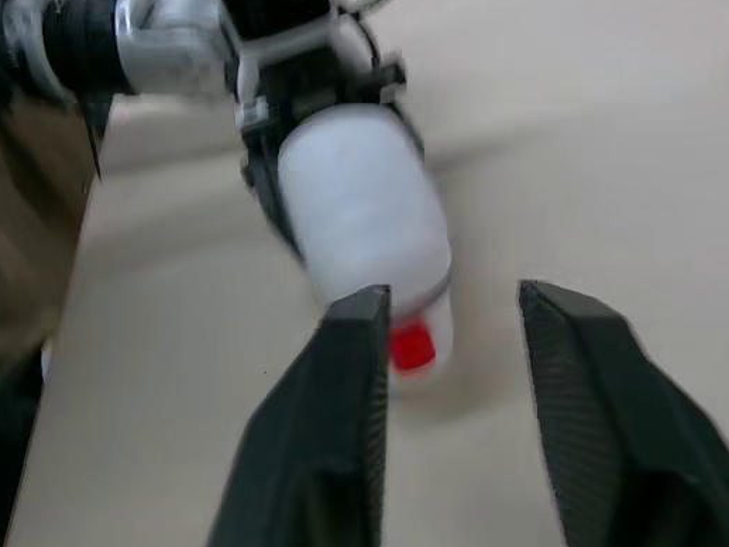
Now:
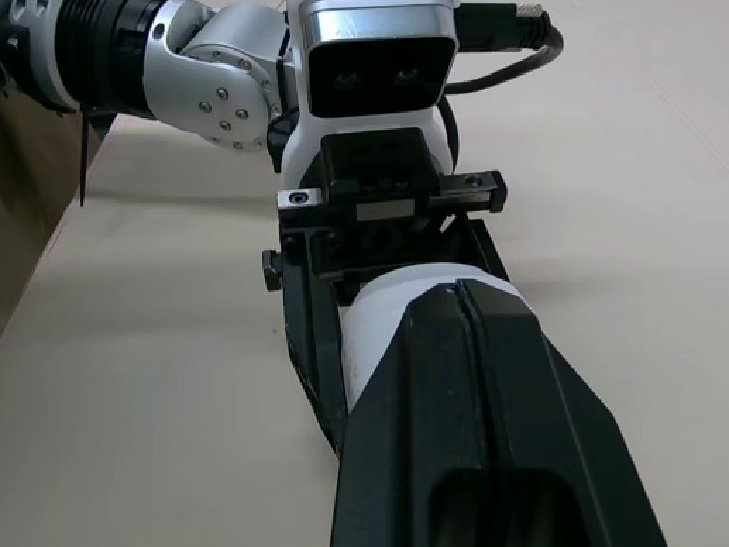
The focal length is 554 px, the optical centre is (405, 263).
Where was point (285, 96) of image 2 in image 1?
[232, 44]
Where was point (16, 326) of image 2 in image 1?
[77, 281]
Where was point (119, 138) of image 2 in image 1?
[117, 129]
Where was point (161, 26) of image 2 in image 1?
[122, 12]
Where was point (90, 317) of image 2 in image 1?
[131, 261]
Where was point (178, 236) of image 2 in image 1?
[183, 186]
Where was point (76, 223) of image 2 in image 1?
[101, 197]
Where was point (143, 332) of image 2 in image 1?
[173, 261]
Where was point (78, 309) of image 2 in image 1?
[120, 258]
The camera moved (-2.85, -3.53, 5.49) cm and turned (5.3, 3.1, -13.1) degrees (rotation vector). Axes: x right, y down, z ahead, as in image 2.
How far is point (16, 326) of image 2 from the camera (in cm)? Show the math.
Match in image 1: (77, 281)
Lens distortion: small
Without the rotation = (77, 281) rotated by (-5.3, -3.1, 13.1) degrees = (34, 252)
Parallax in y = 252 − 326 = -74 px
Pixels from centre = 252 − 263 = -11 px
Depth = (focal length × move down − pixels from centre × move ahead) ÷ parallax = (554 × (-3.53) − (-11) × 5.49) ÷ (-74) = (-1955.62 − (-60.39)) ÷ (-74) = -1895.23 ÷ (-74) = 25.6 cm
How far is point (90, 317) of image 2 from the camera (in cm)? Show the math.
Match in image 1: (131, 261)
Lens distortion: small
Without the rotation = (131, 261) rotated by (-5.3, -3.1, 13.1) degrees = (95, 245)
Parallax in y = 245 − 317 = -72 px
Pixels from centre = 245 − 263 = -18 px
Depth = (focal length × move down − pixels from centre × move ahead) ÷ parallax = (554 × (-3.53) − (-18) × 5.49) ÷ (-72) = (-1955.62 − (-98.82)) ÷ (-72) = -1856.8 ÷ (-72) = 25.8 cm
